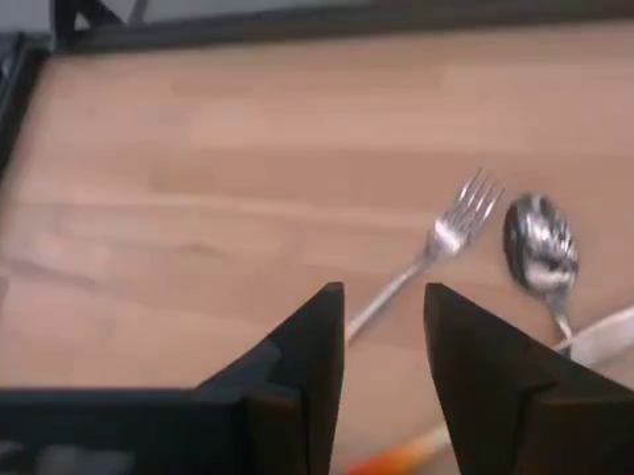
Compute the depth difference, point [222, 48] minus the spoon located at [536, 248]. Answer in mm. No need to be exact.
159 millimeters behind.
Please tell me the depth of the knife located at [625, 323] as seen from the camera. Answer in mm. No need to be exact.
I'd say 226 millimeters.
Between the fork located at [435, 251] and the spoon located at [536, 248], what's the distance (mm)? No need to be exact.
approx 64 millimeters
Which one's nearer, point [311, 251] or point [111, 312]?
I'd say point [311, 251].
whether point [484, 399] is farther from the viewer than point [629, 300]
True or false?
False.
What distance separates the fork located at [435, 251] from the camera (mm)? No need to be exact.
Estimated at 281 millimeters.
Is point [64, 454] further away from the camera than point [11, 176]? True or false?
False.
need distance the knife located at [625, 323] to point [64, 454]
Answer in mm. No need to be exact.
I get 272 millimeters.
